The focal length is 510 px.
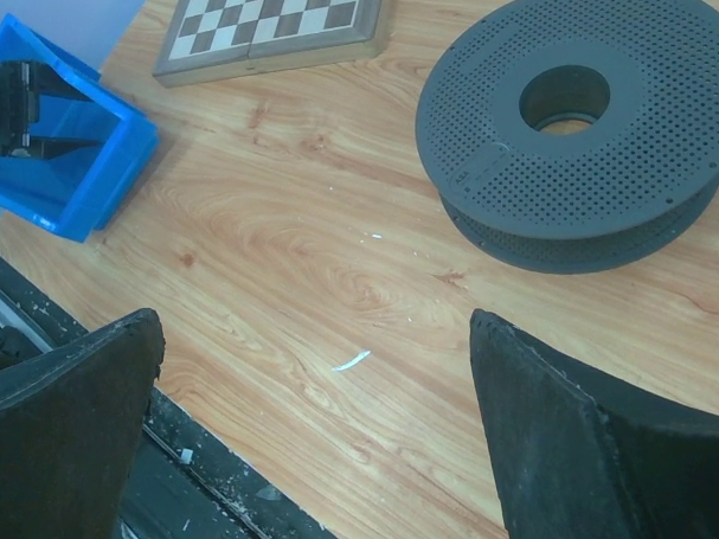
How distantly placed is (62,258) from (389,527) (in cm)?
46.9

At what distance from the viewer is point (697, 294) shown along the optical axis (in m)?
0.329

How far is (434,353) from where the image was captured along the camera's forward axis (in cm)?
37.6

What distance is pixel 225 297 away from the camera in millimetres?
464

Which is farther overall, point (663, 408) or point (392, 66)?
point (392, 66)

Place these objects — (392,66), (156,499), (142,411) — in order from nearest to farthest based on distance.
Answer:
(142,411) → (156,499) → (392,66)

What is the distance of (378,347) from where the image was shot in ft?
1.290

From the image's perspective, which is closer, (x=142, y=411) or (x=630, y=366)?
(x=142, y=411)

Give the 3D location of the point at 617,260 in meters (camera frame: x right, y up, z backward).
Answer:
(0.172, 0.006, -0.348)

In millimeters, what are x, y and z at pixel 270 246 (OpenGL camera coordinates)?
(-82, 21, -465)

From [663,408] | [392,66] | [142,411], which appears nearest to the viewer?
[663,408]

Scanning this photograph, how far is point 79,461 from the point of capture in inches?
3.86

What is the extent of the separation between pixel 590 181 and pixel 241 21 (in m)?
0.431

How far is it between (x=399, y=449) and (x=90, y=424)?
0.288 meters

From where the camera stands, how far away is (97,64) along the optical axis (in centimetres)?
70.7

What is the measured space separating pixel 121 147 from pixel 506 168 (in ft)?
1.309

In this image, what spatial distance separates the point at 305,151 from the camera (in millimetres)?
490

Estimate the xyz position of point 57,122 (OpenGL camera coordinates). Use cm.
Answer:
(-37.0, 18.0, -59.4)

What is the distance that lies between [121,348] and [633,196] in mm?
287

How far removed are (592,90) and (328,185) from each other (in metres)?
0.224

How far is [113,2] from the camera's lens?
69.0 cm

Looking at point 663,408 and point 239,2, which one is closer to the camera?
point 663,408

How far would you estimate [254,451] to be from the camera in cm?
40.0
